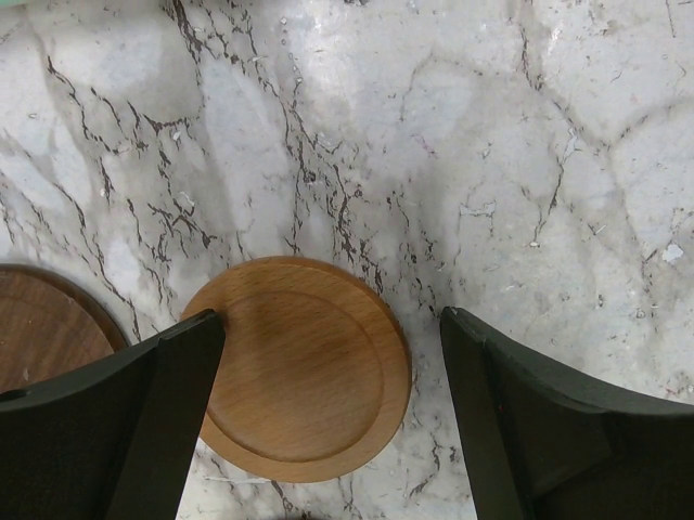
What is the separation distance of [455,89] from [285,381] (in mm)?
116

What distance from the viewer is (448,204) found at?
0.468 feet

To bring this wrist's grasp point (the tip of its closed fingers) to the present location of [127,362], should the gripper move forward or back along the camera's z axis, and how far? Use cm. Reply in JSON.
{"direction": "back", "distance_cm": 5.6}

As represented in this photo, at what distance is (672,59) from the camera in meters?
0.127

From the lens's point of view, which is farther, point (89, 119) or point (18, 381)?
point (18, 381)

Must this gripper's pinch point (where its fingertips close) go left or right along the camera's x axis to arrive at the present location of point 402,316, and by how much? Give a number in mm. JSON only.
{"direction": "right", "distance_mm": 26}

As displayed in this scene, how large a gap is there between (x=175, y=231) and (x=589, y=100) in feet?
0.475

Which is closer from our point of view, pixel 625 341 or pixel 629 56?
pixel 629 56

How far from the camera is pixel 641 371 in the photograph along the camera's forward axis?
0.152 metres

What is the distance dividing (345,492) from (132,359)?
11.7 centimetres

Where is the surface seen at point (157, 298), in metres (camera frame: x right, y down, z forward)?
(-0.073, 0.012, 0.159)

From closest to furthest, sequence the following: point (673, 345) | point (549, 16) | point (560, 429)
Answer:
point (560, 429)
point (549, 16)
point (673, 345)

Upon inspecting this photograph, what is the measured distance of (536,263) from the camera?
0.145 metres

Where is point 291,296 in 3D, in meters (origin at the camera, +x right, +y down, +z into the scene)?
(-0.021, 0.011, 0.147)

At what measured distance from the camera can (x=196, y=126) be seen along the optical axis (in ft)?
0.468

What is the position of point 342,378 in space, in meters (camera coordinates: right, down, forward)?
(-0.003, 0.041, 0.154)

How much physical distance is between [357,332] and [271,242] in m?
0.044

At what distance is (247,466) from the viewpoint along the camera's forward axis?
0.166 metres

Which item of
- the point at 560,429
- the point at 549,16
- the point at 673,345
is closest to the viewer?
the point at 560,429

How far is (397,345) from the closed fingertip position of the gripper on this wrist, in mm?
25

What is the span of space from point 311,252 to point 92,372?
0.078 metres

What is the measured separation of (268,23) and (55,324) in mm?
132

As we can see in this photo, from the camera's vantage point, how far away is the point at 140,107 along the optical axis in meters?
0.143

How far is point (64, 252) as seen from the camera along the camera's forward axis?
0.158 meters

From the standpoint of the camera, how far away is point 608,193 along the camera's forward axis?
138 mm

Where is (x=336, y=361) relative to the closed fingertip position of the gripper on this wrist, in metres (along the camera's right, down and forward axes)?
(0.002, 0.016, 0.003)

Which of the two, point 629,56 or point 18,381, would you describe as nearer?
point 629,56
